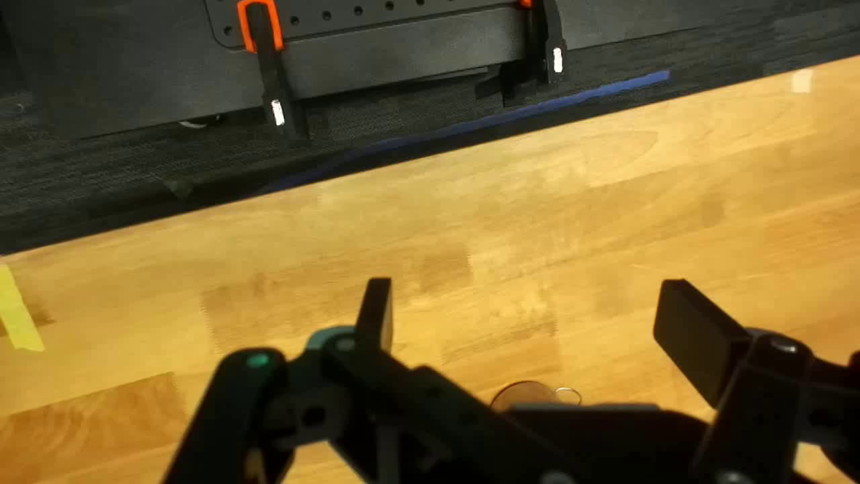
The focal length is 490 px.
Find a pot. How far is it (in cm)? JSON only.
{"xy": [526, 392], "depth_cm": 54.3}
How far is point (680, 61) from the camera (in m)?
1.396
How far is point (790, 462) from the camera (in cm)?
7.3
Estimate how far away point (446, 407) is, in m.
0.087
